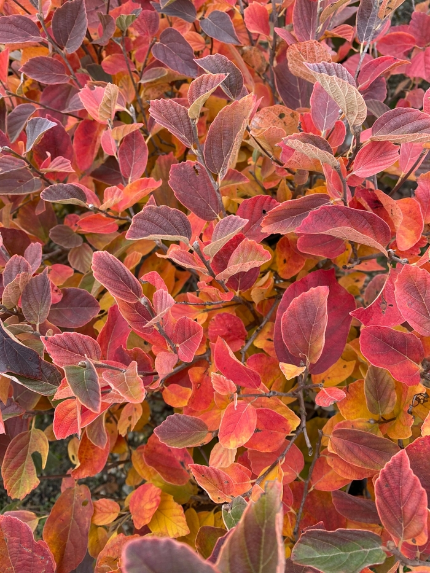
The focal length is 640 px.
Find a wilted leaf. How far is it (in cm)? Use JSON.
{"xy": [362, 448], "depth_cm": 42.6}
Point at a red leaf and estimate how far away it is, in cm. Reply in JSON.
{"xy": [333, 323], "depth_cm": 45.8}
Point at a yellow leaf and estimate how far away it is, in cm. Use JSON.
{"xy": [169, 519], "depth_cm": 49.3}
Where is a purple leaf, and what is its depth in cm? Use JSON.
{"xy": [175, 53], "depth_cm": 54.7}
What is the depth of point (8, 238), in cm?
52.9
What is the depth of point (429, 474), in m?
0.382
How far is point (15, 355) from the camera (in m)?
0.419
